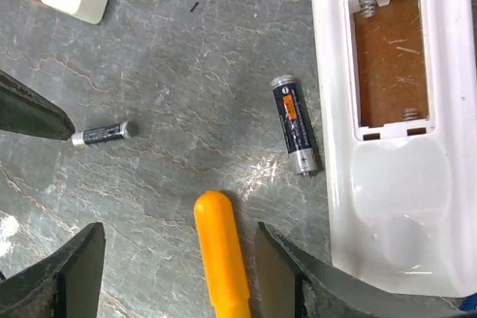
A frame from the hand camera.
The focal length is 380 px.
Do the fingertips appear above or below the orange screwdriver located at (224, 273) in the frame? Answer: above
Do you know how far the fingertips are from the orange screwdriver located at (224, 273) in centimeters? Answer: 3.5
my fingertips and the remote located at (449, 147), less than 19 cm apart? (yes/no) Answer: yes
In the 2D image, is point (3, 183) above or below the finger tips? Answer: above
